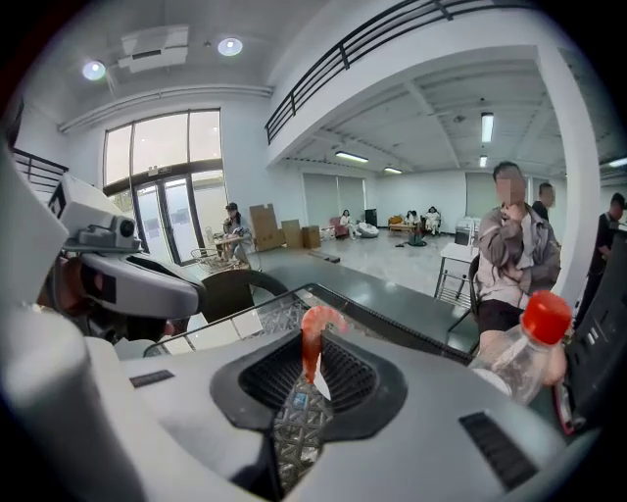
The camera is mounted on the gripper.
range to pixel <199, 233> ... 3.12 meters.
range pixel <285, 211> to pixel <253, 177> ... 1.22 meters.
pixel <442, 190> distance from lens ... 3.98 meters.
